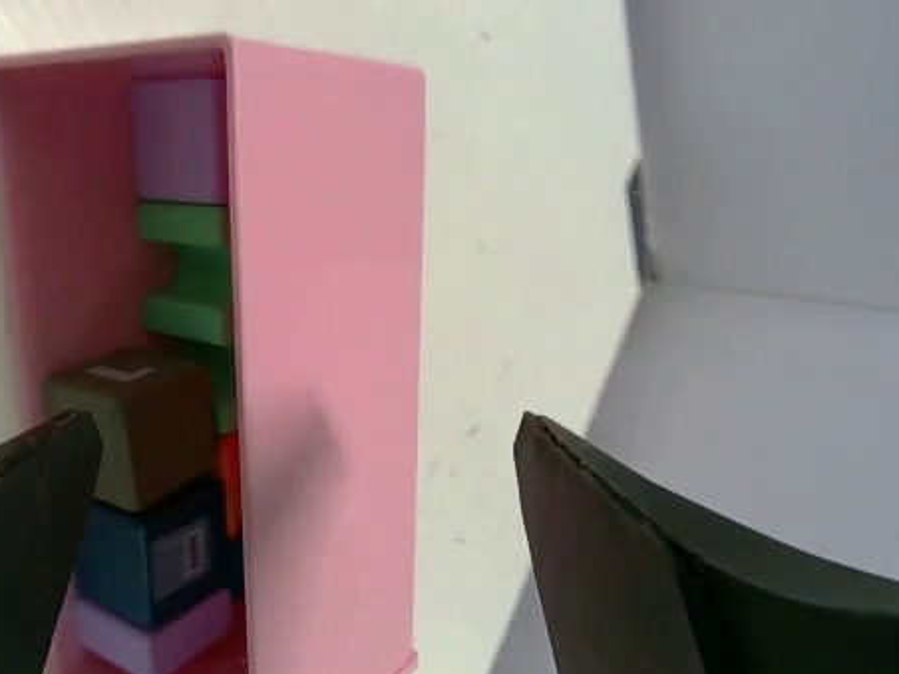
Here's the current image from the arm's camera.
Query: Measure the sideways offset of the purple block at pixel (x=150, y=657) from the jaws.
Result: 41 millimeters to the left
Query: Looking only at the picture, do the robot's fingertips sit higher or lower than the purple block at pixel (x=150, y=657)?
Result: higher
